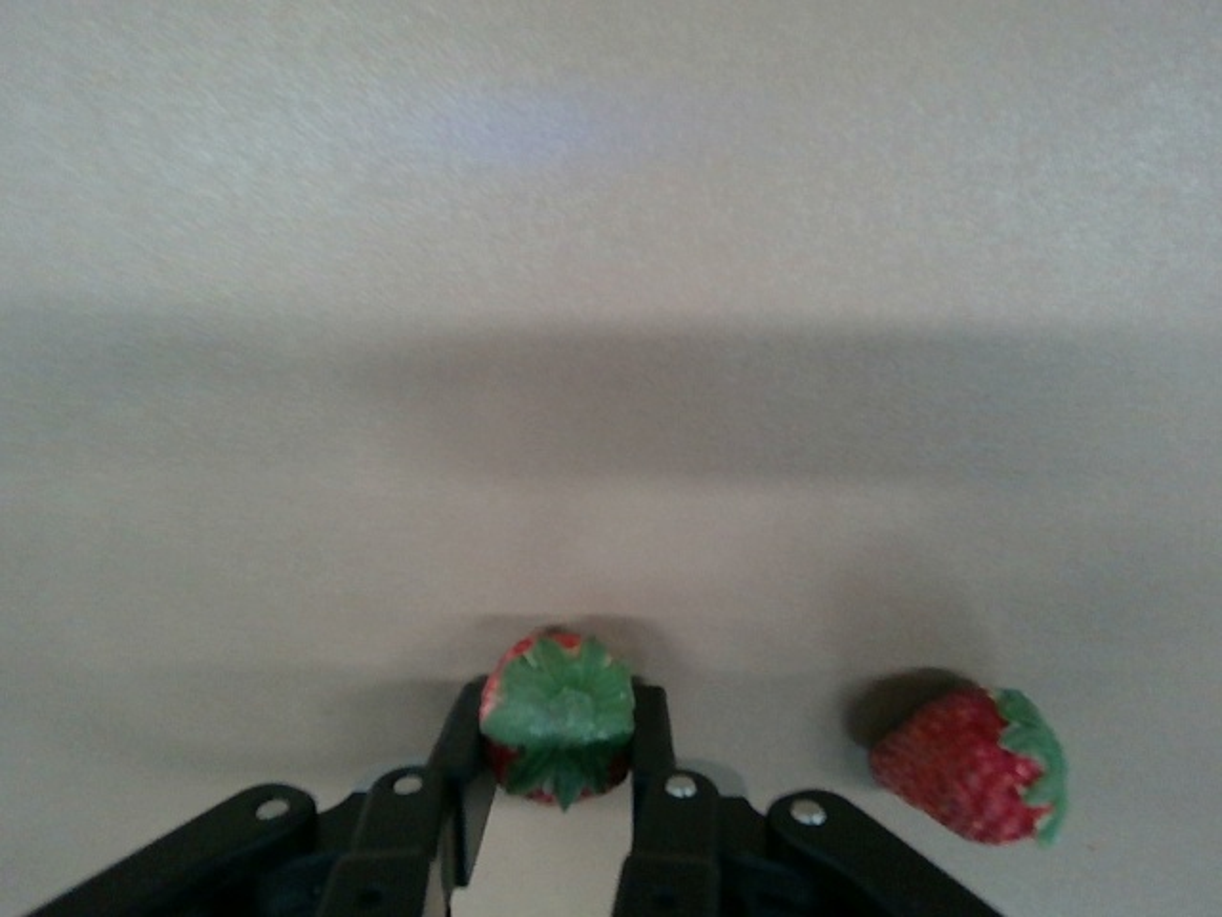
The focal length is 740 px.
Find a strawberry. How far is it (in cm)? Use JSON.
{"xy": [556, 719], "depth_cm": 13.4}
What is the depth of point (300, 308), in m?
0.135
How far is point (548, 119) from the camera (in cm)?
12.8
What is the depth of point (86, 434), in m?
0.140
